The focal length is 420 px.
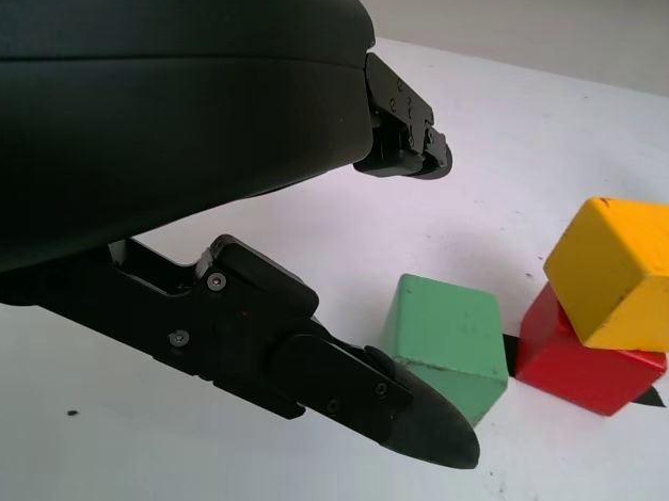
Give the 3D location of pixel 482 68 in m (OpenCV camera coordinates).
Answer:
(0.196, -0.240, 0.546)

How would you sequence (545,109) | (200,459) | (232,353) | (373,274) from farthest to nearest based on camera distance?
(545,109) > (373,274) > (200,459) > (232,353)

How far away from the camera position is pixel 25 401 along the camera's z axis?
0.624 ft

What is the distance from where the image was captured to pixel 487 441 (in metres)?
0.205

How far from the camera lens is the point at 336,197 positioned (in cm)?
31.9

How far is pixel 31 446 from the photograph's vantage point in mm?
178

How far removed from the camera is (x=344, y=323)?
24.4cm

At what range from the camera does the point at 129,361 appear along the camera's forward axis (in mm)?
209

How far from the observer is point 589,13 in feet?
1.752

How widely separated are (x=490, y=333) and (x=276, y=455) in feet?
0.358

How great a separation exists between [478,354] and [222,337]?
11.9cm

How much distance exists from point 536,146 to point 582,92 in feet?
0.656

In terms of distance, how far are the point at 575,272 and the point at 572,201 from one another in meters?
0.211

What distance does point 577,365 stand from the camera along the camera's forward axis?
0.203 metres

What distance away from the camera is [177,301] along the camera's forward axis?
0.258ft

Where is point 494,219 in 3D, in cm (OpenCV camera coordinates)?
(12.8, -2.5, 33.3)

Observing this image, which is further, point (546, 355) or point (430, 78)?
point (430, 78)

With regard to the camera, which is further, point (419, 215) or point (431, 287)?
point (419, 215)

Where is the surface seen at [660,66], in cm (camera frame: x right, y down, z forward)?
(45.2, -25.5, 57.1)

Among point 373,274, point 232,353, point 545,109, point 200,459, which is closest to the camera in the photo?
point 232,353

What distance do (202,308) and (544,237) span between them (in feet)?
1.022

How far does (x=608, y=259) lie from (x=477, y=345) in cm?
6.4

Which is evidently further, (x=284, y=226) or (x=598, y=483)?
(x=284, y=226)
